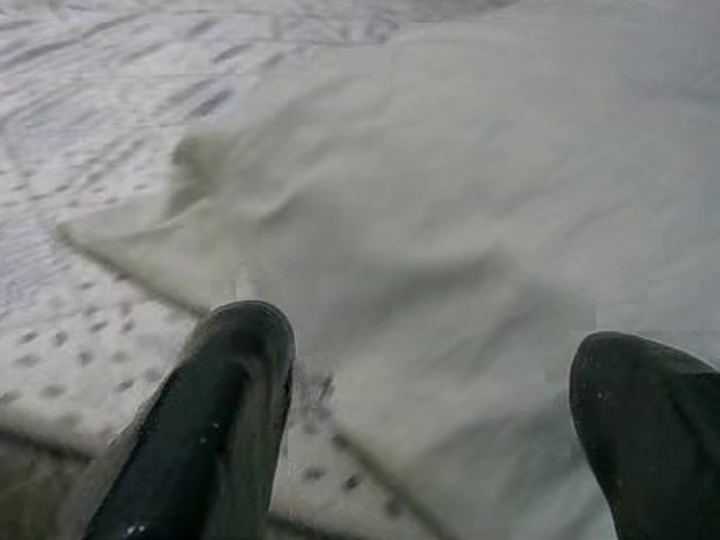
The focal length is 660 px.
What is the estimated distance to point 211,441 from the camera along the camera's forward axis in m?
0.064

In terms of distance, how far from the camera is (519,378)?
0.228 metres

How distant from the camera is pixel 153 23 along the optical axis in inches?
27.87

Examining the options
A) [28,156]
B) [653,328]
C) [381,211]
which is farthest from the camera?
[28,156]

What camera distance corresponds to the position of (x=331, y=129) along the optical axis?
311 mm

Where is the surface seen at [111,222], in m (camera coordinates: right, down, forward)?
(-0.142, -0.027, 0.383)

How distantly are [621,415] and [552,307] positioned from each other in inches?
5.64

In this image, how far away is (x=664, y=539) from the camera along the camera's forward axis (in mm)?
73

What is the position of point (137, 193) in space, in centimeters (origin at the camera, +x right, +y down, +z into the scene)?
(-14.3, -4.9, 43.0)

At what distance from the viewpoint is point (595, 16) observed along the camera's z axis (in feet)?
1.155

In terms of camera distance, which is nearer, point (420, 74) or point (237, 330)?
point (237, 330)

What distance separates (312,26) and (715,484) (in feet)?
2.649

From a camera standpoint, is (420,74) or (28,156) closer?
(420,74)

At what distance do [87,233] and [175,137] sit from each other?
6.09 inches

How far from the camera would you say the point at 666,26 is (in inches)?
13.49

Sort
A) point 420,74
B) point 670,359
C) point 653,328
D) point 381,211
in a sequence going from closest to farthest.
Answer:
point 670,359, point 653,328, point 381,211, point 420,74

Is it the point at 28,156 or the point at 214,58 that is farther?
the point at 214,58

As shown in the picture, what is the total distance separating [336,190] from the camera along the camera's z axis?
0.298 metres

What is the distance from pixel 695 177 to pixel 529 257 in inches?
2.81

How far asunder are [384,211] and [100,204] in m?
0.219

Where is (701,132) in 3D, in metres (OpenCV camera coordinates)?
(0.139, -0.056, 0.262)

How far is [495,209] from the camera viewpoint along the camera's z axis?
25.4 centimetres

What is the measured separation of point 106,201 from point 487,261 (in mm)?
273
